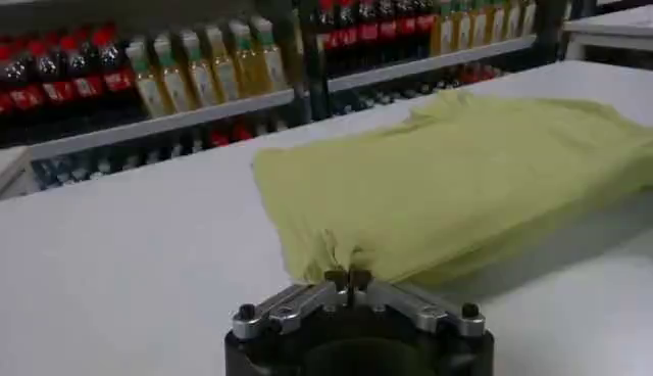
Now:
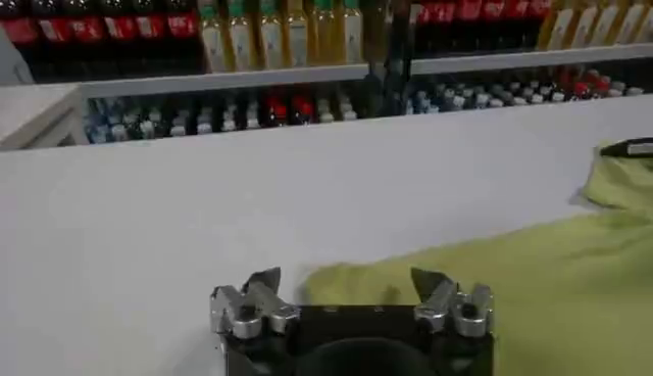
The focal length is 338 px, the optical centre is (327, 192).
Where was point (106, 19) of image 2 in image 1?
[45, 86]
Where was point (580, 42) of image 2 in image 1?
[464, 45]
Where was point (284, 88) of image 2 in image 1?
[223, 122]
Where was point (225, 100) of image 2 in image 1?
[170, 142]
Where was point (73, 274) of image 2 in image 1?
[62, 275]
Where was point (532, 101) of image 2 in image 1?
hidden
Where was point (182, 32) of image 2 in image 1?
[119, 86]
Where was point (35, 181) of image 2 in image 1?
[9, 224]
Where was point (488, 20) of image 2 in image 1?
[386, 38]
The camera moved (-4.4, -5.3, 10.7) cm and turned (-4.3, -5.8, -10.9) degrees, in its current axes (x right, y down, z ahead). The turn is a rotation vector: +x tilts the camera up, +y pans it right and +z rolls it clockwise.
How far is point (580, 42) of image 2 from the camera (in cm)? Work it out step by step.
Same point in image 1: (464, 45)
Lens distortion: small
With the camera's turn undone = (464, 45) rotated by (4.3, 5.8, 10.9) degrees = (542, 40)
Disparity in x = 542 - 580 = -38 px
Pixels from centre = 542 - 327 = 215 px
Depth = (focal length × move right - pixels from centre × move ahead) / disparity = (338 × (-4.4) - 215 × 10.7) / (-38) = (-1487.2 - 2300.5) / (-38) = -3787.7 / (-38) = 99.7 cm
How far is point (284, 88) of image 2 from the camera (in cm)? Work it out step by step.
Same point in image 1: (223, 122)
Lens distortion: small
With the camera's turn undone = (223, 122) rotated by (4.3, 5.8, 10.9) degrees = (275, 82)
Disparity in x = 275 - 284 = -9 px, too small to triangulate
Depth by eye ≈ 105.7 cm
